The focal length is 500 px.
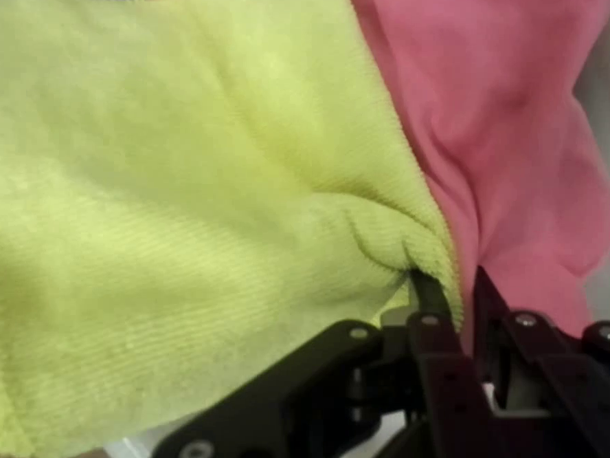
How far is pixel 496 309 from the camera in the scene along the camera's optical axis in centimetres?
13.2

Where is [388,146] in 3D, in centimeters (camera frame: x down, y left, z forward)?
(-2.5, -2.6, 15.2)

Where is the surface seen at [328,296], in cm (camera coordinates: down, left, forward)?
(2.1, -0.8, 15.8)

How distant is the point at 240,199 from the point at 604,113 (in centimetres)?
17.2

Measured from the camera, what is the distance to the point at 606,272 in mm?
240

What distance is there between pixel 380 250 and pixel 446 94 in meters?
0.061

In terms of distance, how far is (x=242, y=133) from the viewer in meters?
0.176

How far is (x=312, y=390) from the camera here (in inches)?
3.98

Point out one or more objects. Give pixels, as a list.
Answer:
- pink cloth (500, 89)
- yellow towel (205, 207)

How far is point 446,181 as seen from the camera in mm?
160

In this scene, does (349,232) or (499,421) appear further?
(349,232)

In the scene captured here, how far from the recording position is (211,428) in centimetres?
9.1

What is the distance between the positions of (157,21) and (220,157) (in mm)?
56

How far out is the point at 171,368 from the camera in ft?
0.469

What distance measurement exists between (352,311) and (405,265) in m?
0.023

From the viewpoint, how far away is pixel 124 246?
0.151 m

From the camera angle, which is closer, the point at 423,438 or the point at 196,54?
the point at 423,438

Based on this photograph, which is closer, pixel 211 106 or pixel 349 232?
pixel 349 232
